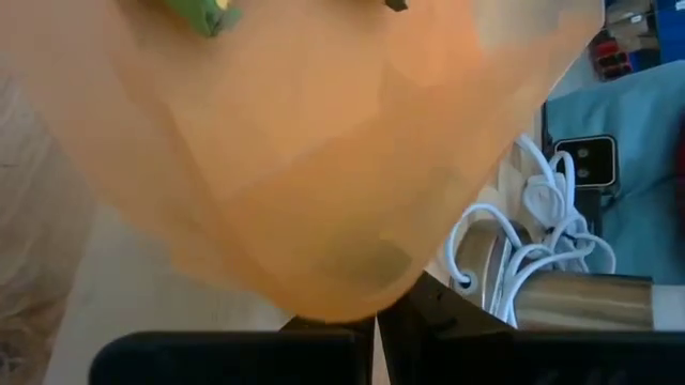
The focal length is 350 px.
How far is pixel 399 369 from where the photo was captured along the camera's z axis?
75 millimetres

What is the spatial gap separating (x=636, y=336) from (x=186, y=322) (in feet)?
0.272

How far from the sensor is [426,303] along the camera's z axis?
6.6 cm

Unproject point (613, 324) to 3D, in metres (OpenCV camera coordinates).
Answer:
(0.120, 0.057, 0.153)

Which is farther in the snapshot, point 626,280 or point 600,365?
point 626,280

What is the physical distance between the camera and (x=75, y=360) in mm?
63

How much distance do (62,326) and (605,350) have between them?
8.3cm

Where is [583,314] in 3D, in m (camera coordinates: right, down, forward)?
(0.111, 0.055, 0.160)

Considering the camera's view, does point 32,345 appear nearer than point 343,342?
No

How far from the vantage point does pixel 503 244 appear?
182mm

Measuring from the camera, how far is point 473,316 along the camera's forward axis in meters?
0.062

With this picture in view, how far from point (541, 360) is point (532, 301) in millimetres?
158

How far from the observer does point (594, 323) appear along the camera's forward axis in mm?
157

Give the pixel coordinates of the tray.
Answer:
(300,150)

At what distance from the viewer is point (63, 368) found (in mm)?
61

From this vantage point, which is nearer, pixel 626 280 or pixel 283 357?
pixel 283 357

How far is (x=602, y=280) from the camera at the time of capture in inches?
6.49

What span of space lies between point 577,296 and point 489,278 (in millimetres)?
41
